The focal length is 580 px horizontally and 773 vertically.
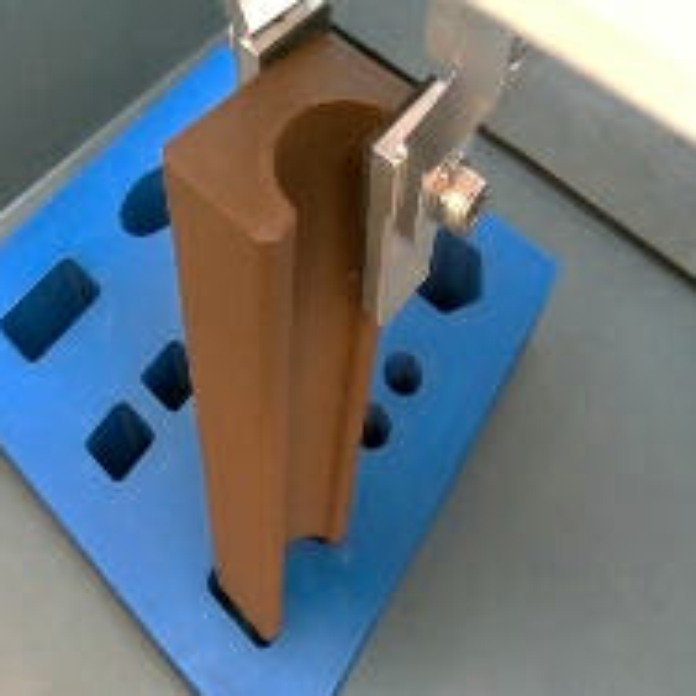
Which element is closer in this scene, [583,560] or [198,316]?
[198,316]

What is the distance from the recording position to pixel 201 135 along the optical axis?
0.385 feet

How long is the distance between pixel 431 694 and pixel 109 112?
1.138 ft

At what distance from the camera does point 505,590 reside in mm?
285

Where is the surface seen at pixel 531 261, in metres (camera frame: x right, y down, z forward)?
(0.096, -0.034, 0.311)

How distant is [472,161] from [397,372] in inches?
7.03

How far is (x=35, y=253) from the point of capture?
0.284 metres

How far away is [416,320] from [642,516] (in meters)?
0.143

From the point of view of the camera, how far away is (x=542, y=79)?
1.293 feet

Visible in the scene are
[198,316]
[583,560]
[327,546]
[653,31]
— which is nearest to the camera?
[653,31]

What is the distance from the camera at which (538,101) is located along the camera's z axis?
0.399m

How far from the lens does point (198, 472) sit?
0.798ft

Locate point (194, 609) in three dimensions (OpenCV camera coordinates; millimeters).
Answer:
(-59, 76, 219)

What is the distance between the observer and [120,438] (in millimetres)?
264

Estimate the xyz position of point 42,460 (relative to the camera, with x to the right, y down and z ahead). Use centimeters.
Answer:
(-13.1, 3.6, 23.7)

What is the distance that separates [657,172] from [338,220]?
1.016 feet

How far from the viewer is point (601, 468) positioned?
0.319 metres

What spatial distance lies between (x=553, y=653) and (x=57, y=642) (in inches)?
9.06

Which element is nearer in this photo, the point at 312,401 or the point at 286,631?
the point at 312,401

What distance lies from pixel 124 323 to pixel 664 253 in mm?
333

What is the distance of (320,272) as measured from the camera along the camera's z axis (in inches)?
5.78

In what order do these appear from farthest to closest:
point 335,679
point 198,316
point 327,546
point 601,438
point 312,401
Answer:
point 601,438, point 327,546, point 335,679, point 312,401, point 198,316

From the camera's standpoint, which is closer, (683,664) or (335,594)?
(335,594)
